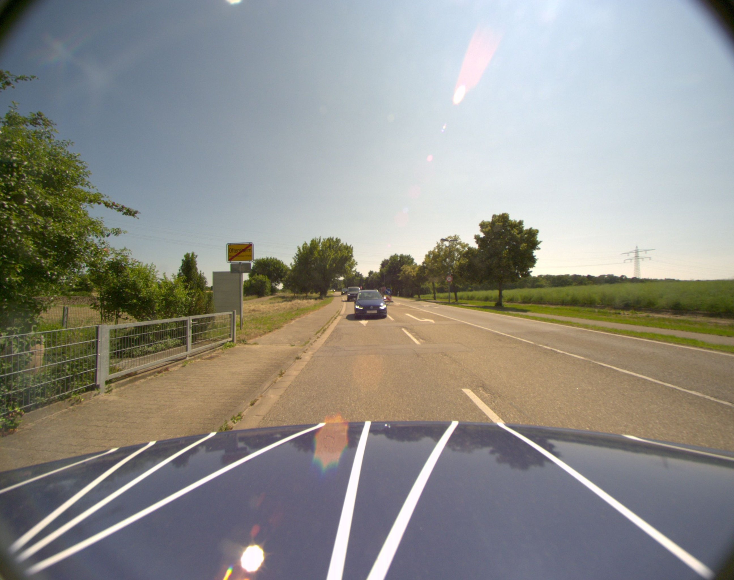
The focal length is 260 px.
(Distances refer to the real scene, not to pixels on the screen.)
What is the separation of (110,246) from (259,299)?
63.6 m

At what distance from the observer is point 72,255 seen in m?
3.21

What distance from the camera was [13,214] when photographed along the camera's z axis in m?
2.73

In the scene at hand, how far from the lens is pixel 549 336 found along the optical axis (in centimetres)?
839

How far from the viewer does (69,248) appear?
3.19 metres

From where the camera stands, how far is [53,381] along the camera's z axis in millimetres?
3425

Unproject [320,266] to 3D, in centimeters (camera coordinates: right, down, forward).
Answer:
(-964, -522, 5182)

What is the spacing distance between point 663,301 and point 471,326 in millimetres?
15282

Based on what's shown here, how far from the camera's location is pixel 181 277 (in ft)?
23.5

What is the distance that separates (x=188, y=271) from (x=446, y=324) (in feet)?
31.6

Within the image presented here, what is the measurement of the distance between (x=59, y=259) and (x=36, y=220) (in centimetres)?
49

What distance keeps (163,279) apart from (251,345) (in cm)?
284

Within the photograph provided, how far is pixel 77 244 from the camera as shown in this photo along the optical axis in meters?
3.28

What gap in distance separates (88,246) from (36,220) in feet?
2.11

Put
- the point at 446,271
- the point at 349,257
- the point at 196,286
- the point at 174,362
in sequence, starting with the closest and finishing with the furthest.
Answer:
the point at 174,362
the point at 196,286
the point at 446,271
the point at 349,257

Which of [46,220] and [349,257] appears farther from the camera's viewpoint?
[349,257]

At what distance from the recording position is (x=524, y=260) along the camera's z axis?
22.7m

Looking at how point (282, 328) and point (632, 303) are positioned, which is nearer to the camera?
point (282, 328)

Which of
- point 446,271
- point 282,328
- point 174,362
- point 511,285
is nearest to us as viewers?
point 174,362

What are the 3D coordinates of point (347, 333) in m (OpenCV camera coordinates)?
(-0.81, 1.59, 10.00)

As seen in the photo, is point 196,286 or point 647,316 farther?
point 647,316

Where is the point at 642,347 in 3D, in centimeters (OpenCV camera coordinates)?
(705, 139, 662)

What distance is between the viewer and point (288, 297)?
63453mm
